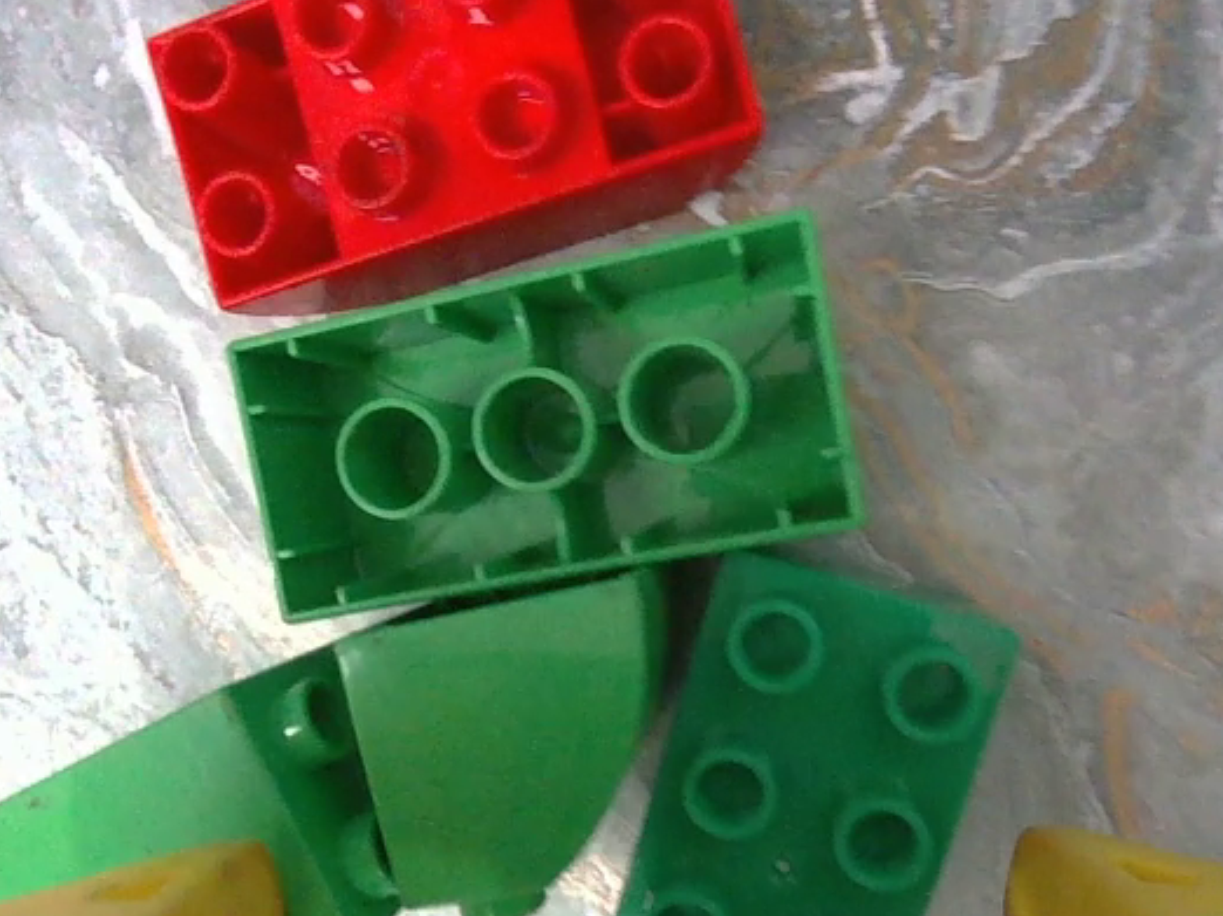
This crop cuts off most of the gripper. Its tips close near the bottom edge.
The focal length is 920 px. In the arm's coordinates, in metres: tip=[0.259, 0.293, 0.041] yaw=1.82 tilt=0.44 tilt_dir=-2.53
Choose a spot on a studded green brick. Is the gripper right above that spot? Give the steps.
Studded green brick: at (795, 886)
Going straight down, the gripper lands at: (651, 860)
Offset right in the picture ~ 0.015 m
Offset up in the picture ~ -0.003 m
Picture right, in the arm's axes = (cos(yaw), sin(yaw)) = (cos(1.82), sin(1.82)) = (-0.247, 0.969)
Picture up, in the arm's axes = (-sin(yaw), cos(yaw)) = (-0.969, -0.247)
Move = offset right * picture right + offset up * picture up = 0.015 * (-0.247, 0.969) + (-0.003) * (-0.969, -0.247) = (-0.001, 0.015) m
Goal = tip + move = (0.259, 0.293) + (-0.001, 0.015) = (0.258, 0.308) m
Length of the move = sqrt((-0.001)**2 + 0.015**2) = 0.015 m
Lined up (within 0.02 m)? 0.015 < 0.02, so yes
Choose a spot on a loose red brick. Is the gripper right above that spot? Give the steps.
Loose red brick: at (443, 113)
Going straight down, the gripper lands at: (651, 860)
Offset right in the picture ~ -0.020 m
Offset up in the picture ~ 0.080 m
Picture right, in the arm's axes = (cos(yaw), sin(yaw)) = (cos(1.82), sin(1.82)) = (-0.247, 0.969)
Picture up, in the arm's axes = (-sin(yaw), cos(yaw)) = (-0.969, -0.247)
Move = offset right * picture right + offset up * picture up = -0.020 * (-0.247, 0.969) + 0.080 * (-0.969, -0.247) = (-0.073, -0.039) m
Goal = tip + move = (0.259, 0.293) + (-0.073, -0.039) = (0.186, 0.254) m
Length of the move = sqrt((-0.073)**2 + (-0.039)**2) = 0.083 m
Lined up (within 0.02 m)? 0.083 >= 0.02, so no
